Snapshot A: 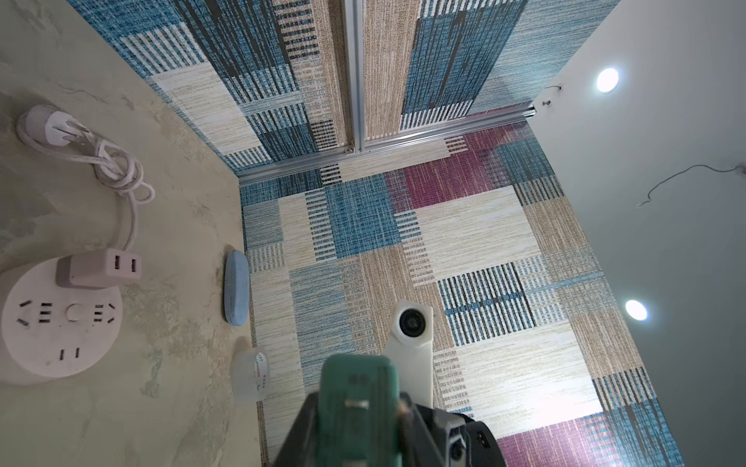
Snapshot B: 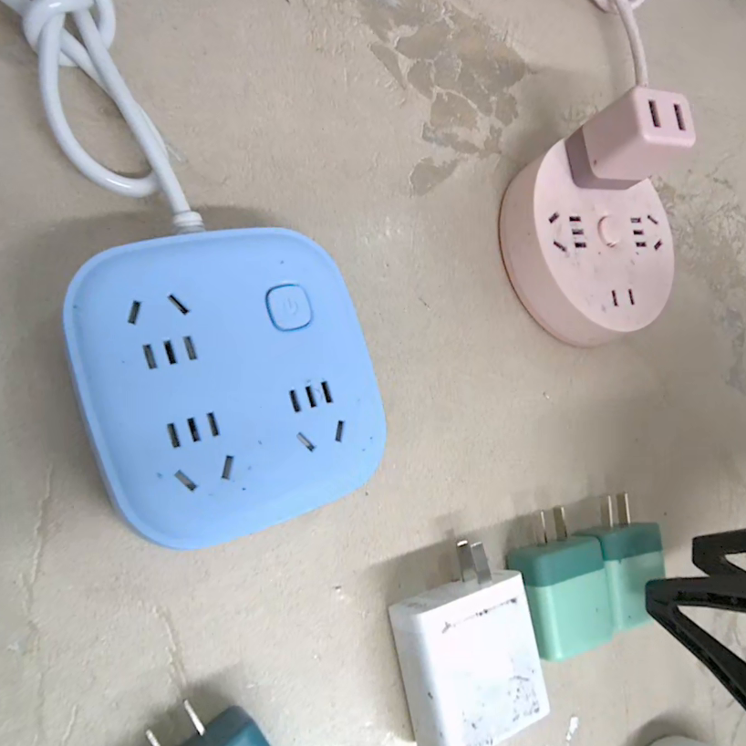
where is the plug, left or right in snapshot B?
right
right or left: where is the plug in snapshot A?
left
